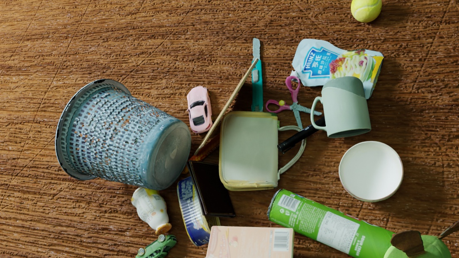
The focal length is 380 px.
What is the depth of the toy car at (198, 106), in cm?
88.2
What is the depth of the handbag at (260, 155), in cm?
79.6
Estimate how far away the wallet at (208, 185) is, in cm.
77.8
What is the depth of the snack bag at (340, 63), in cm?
81.8
